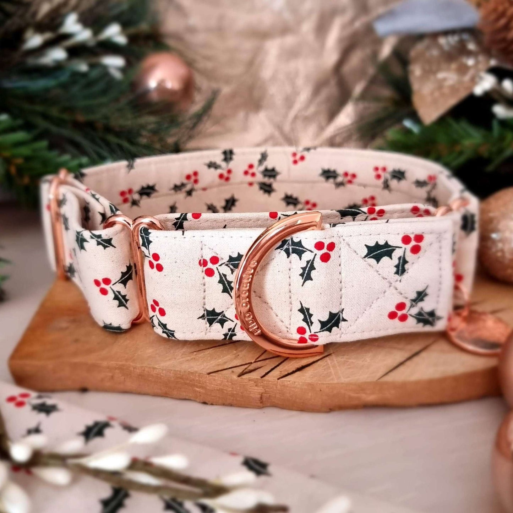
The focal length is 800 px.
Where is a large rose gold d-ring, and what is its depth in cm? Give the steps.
Location: (249, 280)
Edge pixels: (264, 348), (277, 221)
Span in pixels = sqrt((277 - 264)**2 + (348 - 221)**2) = 128 px
True span ~ 4.7 cm
Distance = focal length * true span / span in pixels = 800 * 4.7 / 128 = 29.4 cm
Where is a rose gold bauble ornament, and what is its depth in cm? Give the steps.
Location: (165, 80)
Edge pixels: (141, 63), (192, 98)
Span in pixels = sqrt((192 - 141)**2 + (98 - 63)**2) = 62 px
True span ~ 3.1 cm
Distance = focal length * true span / span in pixels = 800 * 3.1 / 62 = 40.0 cm
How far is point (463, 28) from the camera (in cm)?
39.7
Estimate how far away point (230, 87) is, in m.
0.474
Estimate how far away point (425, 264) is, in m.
0.299
